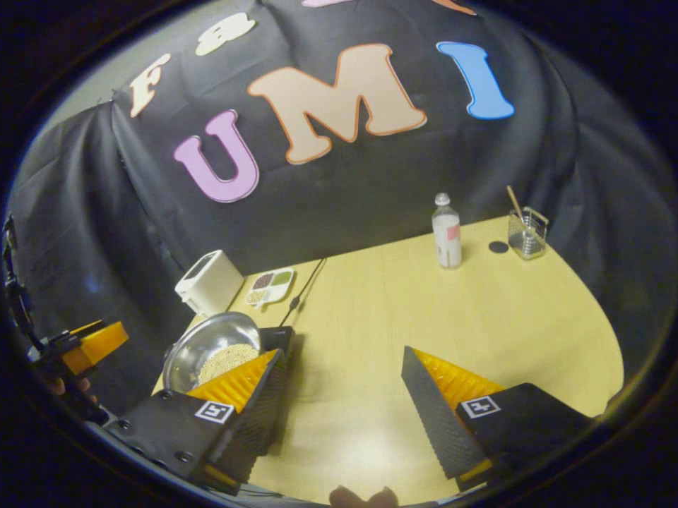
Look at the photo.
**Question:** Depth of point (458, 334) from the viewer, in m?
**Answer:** It's roughly 0.349 m from the lens.

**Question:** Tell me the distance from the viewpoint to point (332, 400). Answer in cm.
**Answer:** I'd estimate 31.6 cm.

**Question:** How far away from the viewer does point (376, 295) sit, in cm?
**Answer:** 51.9 cm, roughly.

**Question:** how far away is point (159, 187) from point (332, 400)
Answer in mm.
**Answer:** My estimate is 899 mm.

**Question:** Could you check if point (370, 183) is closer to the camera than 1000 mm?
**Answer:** yes

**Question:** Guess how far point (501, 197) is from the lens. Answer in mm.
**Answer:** 536 mm from the camera.

